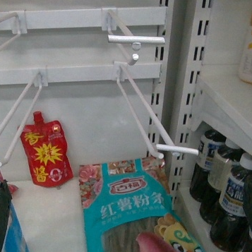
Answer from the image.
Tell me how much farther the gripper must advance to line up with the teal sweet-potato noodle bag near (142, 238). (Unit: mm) About 236mm
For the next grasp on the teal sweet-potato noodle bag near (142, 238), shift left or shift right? Right
